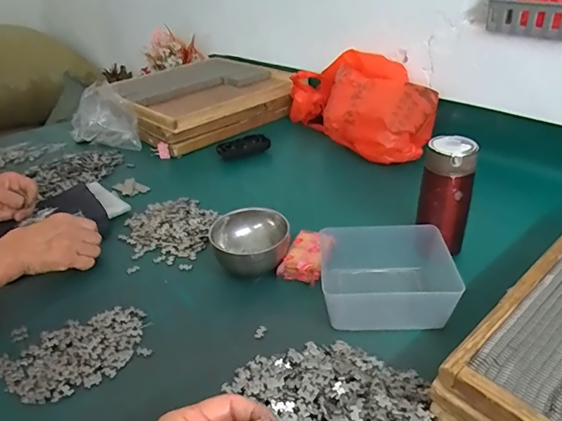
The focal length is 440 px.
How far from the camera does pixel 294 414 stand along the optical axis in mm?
416

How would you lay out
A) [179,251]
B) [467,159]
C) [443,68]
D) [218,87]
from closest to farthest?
[467,159] → [179,251] → [443,68] → [218,87]

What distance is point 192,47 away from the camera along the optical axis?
151.9cm

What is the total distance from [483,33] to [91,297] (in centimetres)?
77.1

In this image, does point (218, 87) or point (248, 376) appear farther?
point (218, 87)

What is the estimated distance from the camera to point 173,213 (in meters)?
0.743

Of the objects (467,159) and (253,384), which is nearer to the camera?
(253,384)

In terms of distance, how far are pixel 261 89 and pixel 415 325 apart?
0.753 meters

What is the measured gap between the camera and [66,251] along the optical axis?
1.974 ft

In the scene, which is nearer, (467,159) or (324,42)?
(467,159)

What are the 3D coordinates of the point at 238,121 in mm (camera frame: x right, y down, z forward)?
(-98, -207, 1024)

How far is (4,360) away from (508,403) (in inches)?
20.33

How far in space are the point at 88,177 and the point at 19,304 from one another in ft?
1.227

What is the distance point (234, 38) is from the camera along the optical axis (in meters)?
1.435

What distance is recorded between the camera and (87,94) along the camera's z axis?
3.436ft

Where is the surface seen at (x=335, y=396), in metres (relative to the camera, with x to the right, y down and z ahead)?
(0.052, 0.178, 0.423)

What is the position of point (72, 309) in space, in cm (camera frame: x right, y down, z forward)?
(-27.8, 13.1, 58.9)

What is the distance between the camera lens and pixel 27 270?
581 millimetres

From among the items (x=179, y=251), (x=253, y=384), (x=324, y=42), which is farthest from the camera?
(x=324, y=42)

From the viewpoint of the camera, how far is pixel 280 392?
0.440m

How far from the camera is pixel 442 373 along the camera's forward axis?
0.379 meters

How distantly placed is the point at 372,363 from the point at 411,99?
0.528 metres

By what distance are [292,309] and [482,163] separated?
17.02 inches
